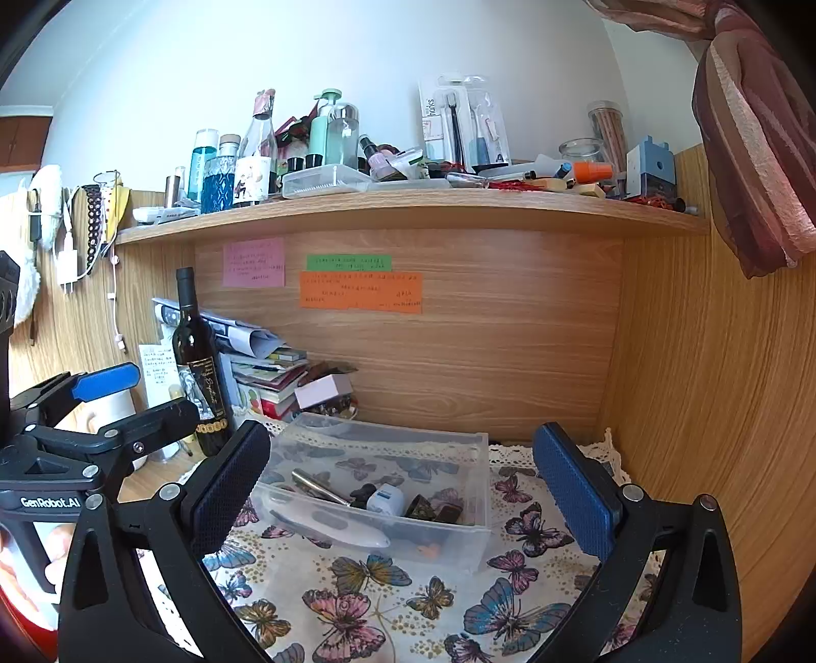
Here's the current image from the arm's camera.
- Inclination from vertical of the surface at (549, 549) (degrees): 90 deg
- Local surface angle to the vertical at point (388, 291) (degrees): 1 deg
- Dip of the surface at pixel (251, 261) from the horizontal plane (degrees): 89 deg
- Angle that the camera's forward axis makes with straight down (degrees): 74 deg
